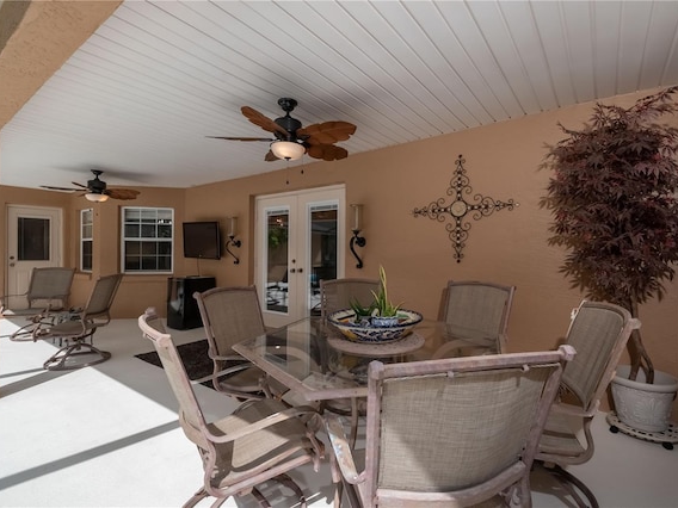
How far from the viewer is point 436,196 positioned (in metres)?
3.49

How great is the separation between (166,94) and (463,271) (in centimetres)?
296

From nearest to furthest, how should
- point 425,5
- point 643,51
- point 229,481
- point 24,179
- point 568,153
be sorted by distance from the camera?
1. point 229,481
2. point 425,5
3. point 643,51
4. point 568,153
5. point 24,179

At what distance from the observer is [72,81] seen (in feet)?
8.06

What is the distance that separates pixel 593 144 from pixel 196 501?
3122 mm

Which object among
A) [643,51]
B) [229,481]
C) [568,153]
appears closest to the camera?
[229,481]

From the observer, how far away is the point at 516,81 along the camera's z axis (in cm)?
233

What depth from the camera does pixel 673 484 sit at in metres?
1.78

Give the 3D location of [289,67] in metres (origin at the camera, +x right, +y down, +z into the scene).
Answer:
(-0.31, -1.19, 2.17)

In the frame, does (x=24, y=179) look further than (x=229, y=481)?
Yes

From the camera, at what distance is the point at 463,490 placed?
0.97 m

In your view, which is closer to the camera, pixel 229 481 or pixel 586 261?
pixel 229 481

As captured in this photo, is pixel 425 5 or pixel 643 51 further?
pixel 643 51

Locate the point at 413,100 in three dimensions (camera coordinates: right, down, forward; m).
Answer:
(0.59, -1.20, 2.65)

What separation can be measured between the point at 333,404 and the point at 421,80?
7.84 ft

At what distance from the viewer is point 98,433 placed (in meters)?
2.38

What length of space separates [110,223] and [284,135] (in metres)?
5.64

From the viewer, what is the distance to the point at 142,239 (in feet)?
21.9

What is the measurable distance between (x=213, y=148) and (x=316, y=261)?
1925mm

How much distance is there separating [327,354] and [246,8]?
5.89 feet

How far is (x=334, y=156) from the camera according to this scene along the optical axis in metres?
2.76

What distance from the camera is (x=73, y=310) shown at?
5.42 meters

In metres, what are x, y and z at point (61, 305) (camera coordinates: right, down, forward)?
(-5.22, 0.98, 6.58)
